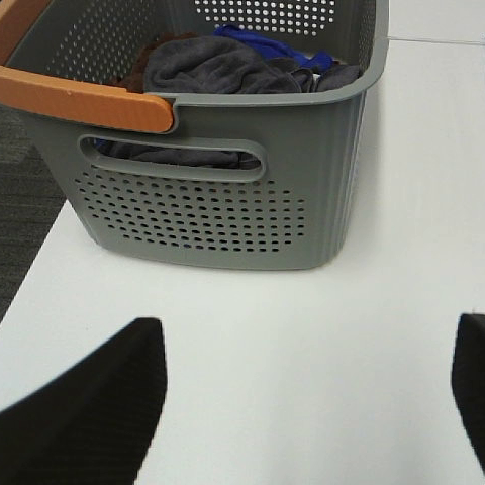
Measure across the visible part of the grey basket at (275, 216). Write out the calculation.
True size ≈ 21.4 cm
Edge pixels: (29, 134), (358, 134)
Size in pixels = 358 - 29 = 329 px
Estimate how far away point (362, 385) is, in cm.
36.8
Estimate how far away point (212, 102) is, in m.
0.276
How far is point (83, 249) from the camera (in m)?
0.447
